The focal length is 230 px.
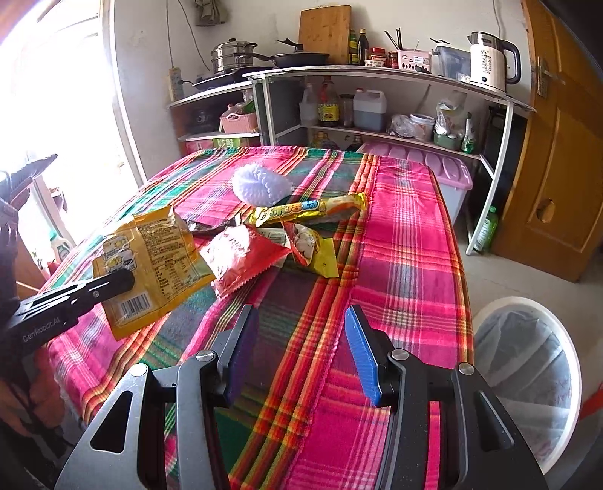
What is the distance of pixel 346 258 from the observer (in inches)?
8.48

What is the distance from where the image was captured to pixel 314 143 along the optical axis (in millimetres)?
1248

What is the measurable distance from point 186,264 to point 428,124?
3.774ft

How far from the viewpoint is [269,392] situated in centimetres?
13.1

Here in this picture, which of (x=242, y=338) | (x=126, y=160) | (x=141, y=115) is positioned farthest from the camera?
(x=126, y=160)

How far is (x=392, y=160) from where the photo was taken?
1.259ft

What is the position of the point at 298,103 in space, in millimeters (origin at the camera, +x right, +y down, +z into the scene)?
(-8, -832, 1089)

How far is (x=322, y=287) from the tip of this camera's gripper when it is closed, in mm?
67

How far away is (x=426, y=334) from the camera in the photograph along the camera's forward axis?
0.489 feet

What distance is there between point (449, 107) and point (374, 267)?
3.106 feet

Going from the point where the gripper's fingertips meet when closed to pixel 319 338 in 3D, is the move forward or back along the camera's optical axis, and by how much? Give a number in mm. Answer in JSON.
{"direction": "forward", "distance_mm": 29}

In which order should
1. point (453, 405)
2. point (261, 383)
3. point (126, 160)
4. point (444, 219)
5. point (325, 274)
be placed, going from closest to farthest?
point (453, 405) < point (261, 383) < point (325, 274) < point (444, 219) < point (126, 160)

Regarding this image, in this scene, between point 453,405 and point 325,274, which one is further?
point 325,274

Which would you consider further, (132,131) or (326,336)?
(132,131)

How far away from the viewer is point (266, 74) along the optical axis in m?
0.767

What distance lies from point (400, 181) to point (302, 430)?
0.344 metres

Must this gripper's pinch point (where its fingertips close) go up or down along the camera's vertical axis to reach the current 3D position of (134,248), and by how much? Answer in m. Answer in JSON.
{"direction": "up", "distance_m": 0.041}

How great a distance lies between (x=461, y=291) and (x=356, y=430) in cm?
15.0

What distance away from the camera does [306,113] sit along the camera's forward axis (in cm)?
107.0

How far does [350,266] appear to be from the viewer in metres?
0.207

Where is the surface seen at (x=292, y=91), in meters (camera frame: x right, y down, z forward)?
(-0.042, -0.861, 1.009)

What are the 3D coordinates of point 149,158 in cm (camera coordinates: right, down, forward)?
(-92.1, -58.0, 111.3)

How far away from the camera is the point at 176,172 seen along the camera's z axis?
44.5 centimetres

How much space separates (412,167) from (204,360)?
1.400 feet

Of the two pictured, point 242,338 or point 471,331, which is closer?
point 242,338

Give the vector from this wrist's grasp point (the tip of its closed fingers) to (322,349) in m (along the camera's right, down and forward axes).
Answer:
(0.014, 0.030, 0.021)

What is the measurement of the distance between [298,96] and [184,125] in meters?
0.749
